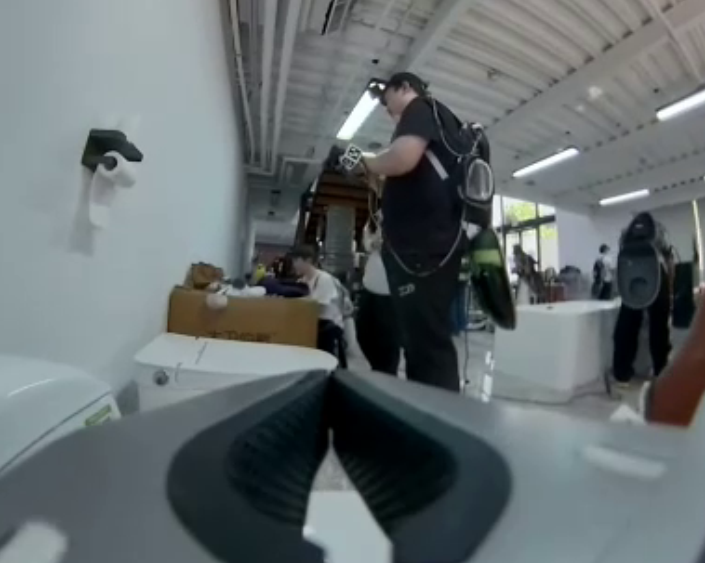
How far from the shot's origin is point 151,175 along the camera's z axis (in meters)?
0.924

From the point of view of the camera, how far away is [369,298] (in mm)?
1934

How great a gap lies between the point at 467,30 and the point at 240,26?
1.915 m

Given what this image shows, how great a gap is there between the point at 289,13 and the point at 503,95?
2557mm

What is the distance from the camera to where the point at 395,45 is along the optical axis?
6.574ft

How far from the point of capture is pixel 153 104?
794 millimetres

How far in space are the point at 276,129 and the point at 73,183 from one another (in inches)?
116.58

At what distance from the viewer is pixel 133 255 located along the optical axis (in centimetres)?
87.5

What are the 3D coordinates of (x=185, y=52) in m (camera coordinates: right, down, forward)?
(-0.786, -1.071, 0.922)

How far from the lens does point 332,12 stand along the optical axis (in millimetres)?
1433

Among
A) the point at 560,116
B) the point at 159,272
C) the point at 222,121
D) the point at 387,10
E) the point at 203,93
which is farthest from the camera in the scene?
the point at 560,116

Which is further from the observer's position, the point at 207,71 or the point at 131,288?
the point at 207,71

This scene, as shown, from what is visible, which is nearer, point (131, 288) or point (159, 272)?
point (131, 288)

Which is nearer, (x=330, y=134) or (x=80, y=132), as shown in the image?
(x=80, y=132)

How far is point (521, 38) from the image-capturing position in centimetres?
177.9

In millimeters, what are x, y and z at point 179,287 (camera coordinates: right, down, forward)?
(-949, 55, 1393)

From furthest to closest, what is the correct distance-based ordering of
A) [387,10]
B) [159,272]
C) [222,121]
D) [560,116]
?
[560,116]
[222,121]
[387,10]
[159,272]

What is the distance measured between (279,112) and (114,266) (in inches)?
101.55

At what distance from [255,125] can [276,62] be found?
3.669ft

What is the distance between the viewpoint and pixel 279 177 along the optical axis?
159.32 inches

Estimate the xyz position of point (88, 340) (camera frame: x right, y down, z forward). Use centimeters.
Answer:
(-75.3, 20.5, 62.2)

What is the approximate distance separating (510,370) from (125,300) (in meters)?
2.839

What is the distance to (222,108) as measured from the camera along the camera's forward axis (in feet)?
6.166
